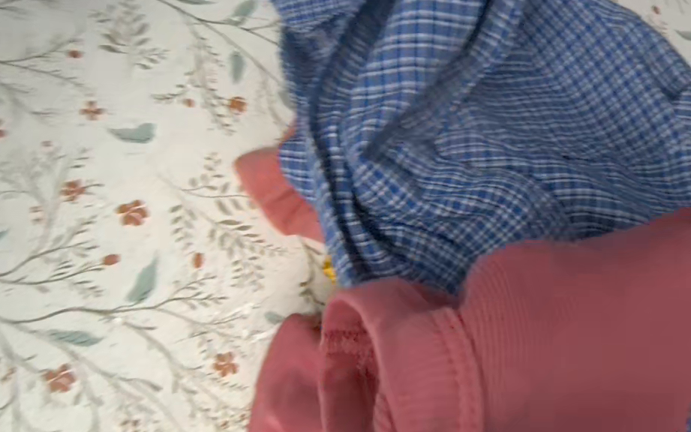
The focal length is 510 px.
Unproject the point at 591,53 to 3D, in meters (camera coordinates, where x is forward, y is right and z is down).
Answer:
(0.281, 0.144, -0.089)

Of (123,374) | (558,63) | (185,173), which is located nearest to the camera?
(558,63)

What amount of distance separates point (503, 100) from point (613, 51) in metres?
0.070

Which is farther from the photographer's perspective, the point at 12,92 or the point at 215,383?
the point at 12,92

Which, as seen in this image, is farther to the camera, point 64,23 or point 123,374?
point 64,23

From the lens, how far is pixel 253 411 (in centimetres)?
30.0

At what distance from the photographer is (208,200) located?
33.8 centimetres

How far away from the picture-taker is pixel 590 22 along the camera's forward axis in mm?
278

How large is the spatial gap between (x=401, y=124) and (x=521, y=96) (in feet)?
0.261

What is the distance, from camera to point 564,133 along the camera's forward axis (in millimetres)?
278

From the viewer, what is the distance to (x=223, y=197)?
33.9cm

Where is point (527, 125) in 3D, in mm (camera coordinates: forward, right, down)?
(274, 103, -47)

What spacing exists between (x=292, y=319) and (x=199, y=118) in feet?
0.463

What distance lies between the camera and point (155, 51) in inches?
14.18

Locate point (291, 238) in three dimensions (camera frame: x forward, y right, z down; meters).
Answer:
(0.336, -0.033, 0.014)

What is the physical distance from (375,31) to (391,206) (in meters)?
0.091

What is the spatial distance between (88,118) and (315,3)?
0.159 m

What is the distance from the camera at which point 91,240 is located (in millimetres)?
325

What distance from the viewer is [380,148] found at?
0.859 feet

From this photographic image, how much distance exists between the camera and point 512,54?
29.3 cm

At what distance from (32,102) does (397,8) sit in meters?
0.238

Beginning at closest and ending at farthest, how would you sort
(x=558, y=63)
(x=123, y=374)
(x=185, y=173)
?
1. (x=558, y=63)
2. (x=123, y=374)
3. (x=185, y=173)

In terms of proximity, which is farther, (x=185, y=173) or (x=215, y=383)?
(x=185, y=173)
